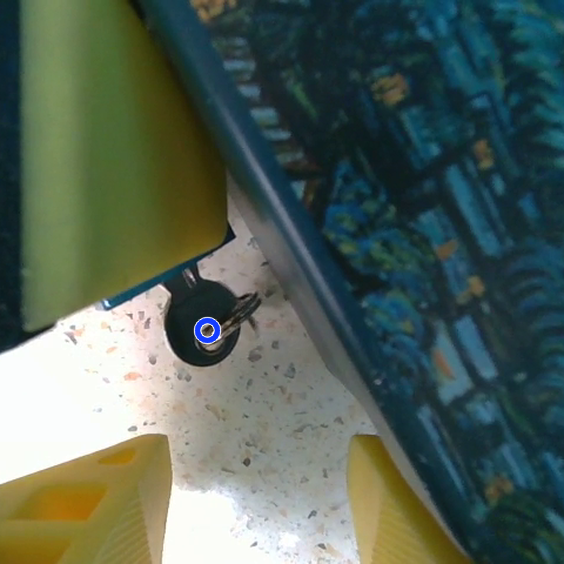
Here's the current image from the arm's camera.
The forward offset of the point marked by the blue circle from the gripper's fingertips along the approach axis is 2.8 cm.
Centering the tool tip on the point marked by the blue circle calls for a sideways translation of 1.2 cm left.
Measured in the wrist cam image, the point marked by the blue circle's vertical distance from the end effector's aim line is 1.3 cm up.
